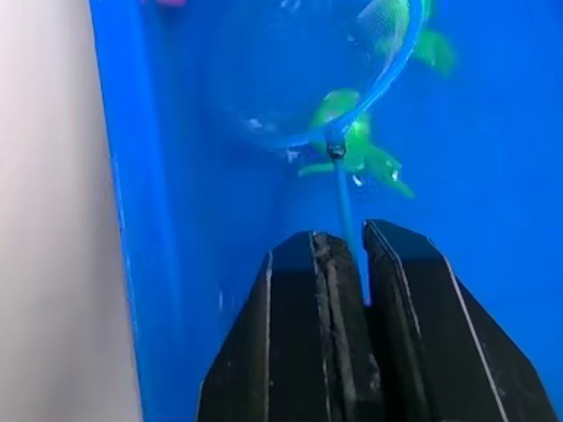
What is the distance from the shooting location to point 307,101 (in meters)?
0.17

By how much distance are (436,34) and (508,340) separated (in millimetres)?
147

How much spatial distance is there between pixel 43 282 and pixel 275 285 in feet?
0.43

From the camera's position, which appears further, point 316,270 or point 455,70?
point 455,70

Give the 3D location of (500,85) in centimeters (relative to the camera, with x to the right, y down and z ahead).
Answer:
(7.2, -4.1, 18.3)

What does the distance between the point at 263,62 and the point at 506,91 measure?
0.261ft

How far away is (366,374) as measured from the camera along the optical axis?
6.2 cm

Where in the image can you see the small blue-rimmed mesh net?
(318, 67)

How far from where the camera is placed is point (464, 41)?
0.19 metres

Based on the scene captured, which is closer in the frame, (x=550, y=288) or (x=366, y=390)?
(x=366, y=390)

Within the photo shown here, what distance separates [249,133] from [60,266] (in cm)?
7.4

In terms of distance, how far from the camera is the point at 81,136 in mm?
198

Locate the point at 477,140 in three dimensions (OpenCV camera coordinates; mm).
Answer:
(61, -22, 175)

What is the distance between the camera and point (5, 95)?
0.20 meters

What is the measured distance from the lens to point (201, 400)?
61mm

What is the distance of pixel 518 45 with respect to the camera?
0.19 m

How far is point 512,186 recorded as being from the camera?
0.561 ft
